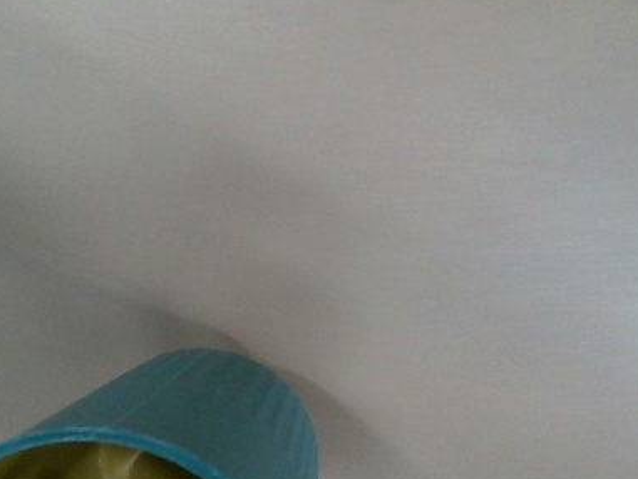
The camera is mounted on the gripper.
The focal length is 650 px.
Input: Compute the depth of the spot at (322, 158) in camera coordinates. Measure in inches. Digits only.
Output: 8.9
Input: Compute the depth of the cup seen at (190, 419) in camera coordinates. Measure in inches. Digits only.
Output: 5.6
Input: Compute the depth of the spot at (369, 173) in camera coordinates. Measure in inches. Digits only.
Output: 8.9
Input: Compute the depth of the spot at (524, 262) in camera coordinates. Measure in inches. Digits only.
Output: 8.8
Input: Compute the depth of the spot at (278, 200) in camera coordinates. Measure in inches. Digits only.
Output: 9.0
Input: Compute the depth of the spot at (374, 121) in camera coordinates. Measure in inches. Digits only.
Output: 8.9
